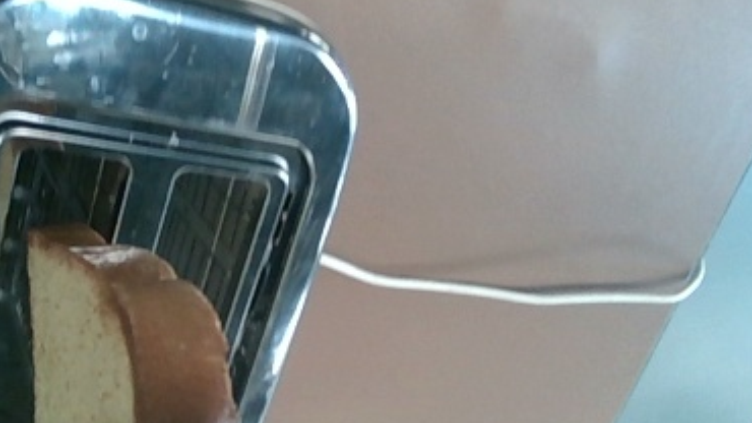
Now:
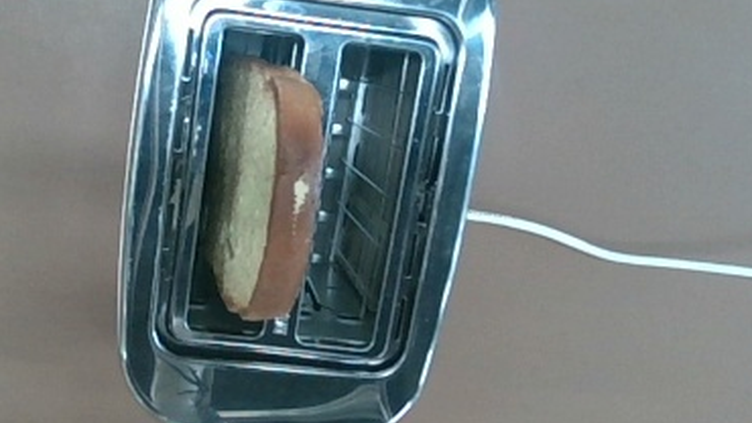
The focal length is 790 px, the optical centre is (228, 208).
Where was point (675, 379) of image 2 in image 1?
[410, 383]
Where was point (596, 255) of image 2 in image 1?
[363, 280]
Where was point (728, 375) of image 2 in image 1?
[451, 376]
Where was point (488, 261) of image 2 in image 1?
hidden
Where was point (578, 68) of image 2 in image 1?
[371, 98]
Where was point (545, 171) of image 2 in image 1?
hidden
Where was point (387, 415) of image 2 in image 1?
out of view
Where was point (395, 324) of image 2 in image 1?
out of view
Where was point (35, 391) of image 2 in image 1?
out of view
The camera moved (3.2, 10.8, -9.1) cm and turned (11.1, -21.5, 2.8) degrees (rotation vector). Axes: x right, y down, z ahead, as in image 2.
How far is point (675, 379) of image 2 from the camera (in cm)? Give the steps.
Match in image 1: (410, 383)
Lens distortion: small
Without the rotation = (410, 383) rotated by (-11.1, 21.5, -2.8) degrees = (817, 587)
Parallax in y = 587 - 379 = 208 px
Pixels from centre = 587 - 208 = 379 px
Depth = (focal length · move down - pixels from centre · move ahead) / parallax = (790 · 10.8 - 379 · (-9.1)) / 208 = (8532 - (-3448.9)) / 208 = 11980.9 / 208 = 57.6 cm
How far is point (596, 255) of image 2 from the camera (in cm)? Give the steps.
Match in image 1: (363, 280)
Lens distortion: small
Without the rotation = (363, 280) rotated by (-11.1, 21.5, -2.8) degrees = (729, 449)
Parallax in y = 449 - 255 = 194 px
Pixels from centre = 449 - 208 = 241 px
Depth = (focal length · move down - pixels from centre · move ahead) / parallax = (790 · 10.8 - 241 · (-9.1)) / 194 = (8532 - (-2193.1)) / 194 = 10725.1 / 194 = 55.3 cm
